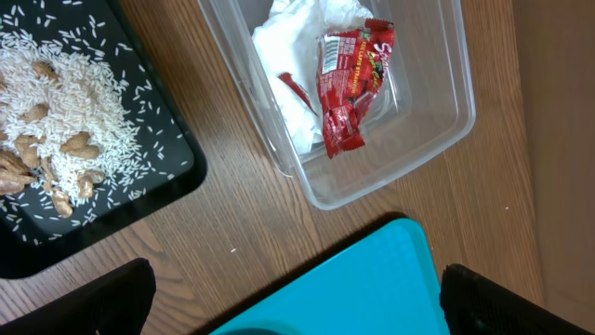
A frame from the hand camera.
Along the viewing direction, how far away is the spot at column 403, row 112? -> 14.7in
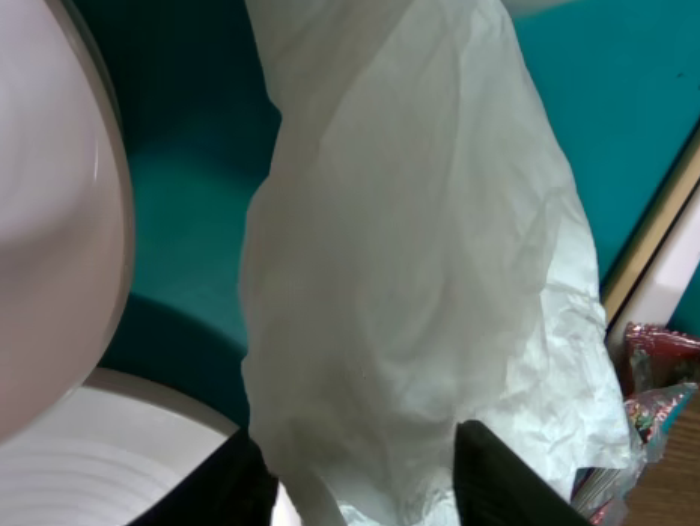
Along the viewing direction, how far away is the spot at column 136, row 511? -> 6.5in
